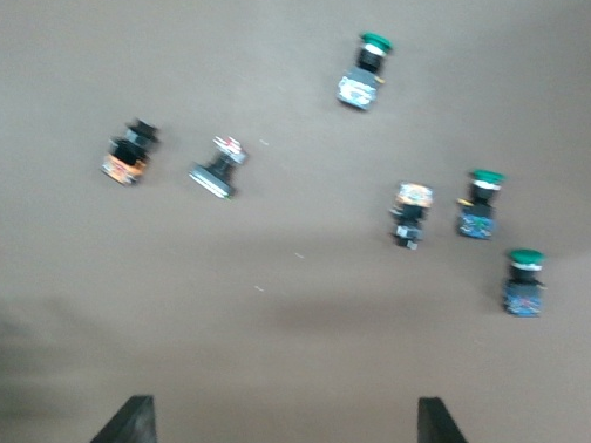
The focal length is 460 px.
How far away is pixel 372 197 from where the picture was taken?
54.6 cm

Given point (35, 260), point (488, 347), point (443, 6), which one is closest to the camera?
point (443, 6)

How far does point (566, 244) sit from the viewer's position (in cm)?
53.4

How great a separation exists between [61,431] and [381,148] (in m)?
0.584

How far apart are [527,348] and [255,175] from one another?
404mm

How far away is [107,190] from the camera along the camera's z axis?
574 millimetres

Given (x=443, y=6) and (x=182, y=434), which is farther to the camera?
(x=182, y=434)

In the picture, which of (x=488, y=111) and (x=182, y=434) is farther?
(x=182, y=434)

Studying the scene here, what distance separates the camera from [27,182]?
1.907 feet

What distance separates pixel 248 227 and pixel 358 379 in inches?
9.56

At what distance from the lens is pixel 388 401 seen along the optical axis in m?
0.580

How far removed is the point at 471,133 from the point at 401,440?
40.5 cm

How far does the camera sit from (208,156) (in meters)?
0.557

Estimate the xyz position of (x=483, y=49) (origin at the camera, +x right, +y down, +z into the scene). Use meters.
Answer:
(0.212, -0.194, 0.514)

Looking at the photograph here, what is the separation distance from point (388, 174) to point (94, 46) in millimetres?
380

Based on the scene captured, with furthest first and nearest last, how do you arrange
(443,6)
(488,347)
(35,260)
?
1. (35,260)
2. (488,347)
3. (443,6)

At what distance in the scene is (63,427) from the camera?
24.64 inches

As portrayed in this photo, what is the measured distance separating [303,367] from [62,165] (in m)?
0.397

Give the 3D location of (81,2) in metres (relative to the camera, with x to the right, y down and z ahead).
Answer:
(-0.249, -0.254, 0.546)

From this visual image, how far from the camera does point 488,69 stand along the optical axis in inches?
20.33

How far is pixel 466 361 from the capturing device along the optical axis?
564 millimetres

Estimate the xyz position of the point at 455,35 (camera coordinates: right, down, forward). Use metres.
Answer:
(0.180, -0.209, 0.515)
